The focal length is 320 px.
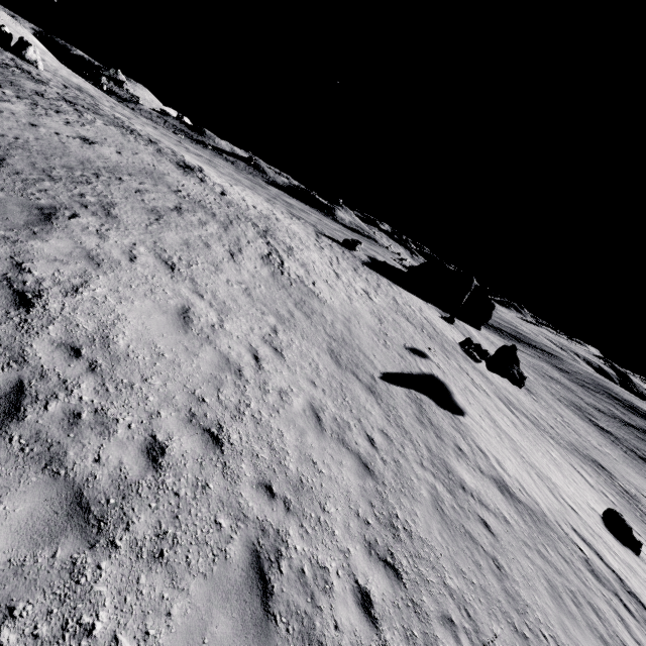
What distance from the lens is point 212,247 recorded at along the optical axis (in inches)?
501

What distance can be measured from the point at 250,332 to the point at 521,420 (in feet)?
79.8

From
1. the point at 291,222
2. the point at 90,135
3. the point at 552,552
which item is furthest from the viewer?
the point at 291,222

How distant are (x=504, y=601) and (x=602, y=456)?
37.9 metres

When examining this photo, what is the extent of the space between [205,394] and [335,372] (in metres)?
5.41

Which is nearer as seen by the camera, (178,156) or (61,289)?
(61,289)

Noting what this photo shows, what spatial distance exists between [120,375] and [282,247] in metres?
14.8

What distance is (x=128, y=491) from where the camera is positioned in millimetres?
4441

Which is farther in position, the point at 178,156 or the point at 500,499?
the point at 178,156

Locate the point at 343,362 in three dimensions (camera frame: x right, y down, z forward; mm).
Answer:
(790, 1523, 12336)

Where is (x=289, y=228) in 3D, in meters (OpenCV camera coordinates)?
(-2.74, -7.66, 26.20)

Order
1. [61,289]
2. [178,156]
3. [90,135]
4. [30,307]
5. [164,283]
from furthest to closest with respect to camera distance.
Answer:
[178,156]
[90,135]
[164,283]
[61,289]
[30,307]

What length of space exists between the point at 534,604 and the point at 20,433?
11.1m

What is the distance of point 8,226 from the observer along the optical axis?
687cm

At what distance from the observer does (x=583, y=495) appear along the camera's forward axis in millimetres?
19297

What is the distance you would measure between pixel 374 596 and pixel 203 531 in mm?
3152

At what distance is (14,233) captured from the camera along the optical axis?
6.81 m

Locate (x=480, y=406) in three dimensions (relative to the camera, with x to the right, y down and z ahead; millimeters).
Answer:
(9812, 5172, 20062)

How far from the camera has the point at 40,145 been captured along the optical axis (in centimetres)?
1067

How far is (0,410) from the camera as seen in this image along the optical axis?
4.29 metres

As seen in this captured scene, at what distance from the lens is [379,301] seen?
82.8 ft

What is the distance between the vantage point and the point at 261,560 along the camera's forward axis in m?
4.74

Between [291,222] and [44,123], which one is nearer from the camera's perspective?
[44,123]
